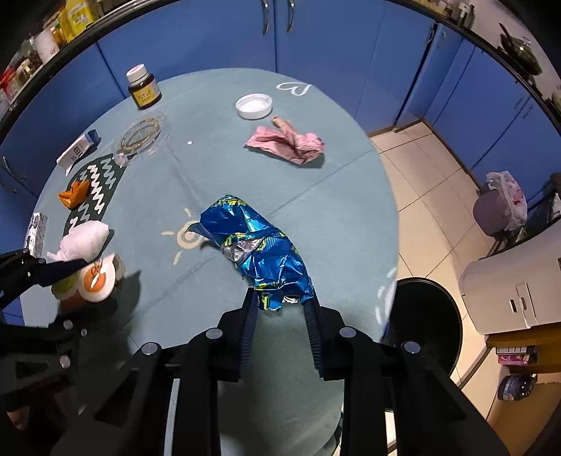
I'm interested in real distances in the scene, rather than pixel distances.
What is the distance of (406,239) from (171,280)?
2.921 feet

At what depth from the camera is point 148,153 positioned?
0.201m

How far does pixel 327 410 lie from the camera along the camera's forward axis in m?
0.114

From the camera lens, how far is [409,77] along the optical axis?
25.16 inches

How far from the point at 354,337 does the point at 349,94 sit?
0.840m

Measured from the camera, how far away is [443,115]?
2.881 feet

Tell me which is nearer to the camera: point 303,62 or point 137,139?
point 137,139

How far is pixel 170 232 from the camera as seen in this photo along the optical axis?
0.164 meters

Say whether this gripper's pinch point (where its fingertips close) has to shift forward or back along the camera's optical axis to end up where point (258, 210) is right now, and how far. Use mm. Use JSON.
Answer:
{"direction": "forward", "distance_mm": 40}

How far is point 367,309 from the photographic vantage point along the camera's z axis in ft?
0.459

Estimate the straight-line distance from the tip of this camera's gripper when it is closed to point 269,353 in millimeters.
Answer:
42

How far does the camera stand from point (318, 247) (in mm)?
157

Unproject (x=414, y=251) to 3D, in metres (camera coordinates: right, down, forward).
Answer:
(0.559, 0.056, 0.778)

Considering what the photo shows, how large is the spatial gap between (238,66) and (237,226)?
19.30 inches

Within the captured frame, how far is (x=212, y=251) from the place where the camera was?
0.516 ft

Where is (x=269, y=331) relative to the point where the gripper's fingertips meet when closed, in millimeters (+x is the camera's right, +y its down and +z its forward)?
(-9, 26, 7)

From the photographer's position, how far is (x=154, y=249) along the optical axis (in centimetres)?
15.9

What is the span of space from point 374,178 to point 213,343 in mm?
183

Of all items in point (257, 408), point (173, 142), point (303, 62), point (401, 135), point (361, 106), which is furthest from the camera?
point (401, 135)

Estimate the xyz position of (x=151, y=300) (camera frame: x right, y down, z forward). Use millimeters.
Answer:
(-101, 49, 144)

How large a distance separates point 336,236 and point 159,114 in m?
0.280

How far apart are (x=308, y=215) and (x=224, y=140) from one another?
0.392ft

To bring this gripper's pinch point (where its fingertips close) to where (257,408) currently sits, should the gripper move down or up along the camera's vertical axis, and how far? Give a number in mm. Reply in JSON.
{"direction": "down", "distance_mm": 83}

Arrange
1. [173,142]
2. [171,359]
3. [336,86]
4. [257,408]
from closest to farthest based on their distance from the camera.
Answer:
[171,359] → [257,408] → [173,142] → [336,86]

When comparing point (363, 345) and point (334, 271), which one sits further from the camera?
point (334, 271)

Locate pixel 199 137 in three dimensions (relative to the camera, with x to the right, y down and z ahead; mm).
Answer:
(-87, -109, 204)

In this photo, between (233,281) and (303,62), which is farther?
(303,62)
